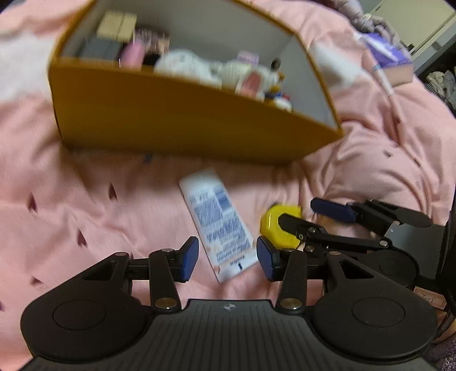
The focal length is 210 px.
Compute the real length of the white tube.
11.7 centimeters.
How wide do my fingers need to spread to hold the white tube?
4.6 centimeters.
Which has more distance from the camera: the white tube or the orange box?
The white tube.
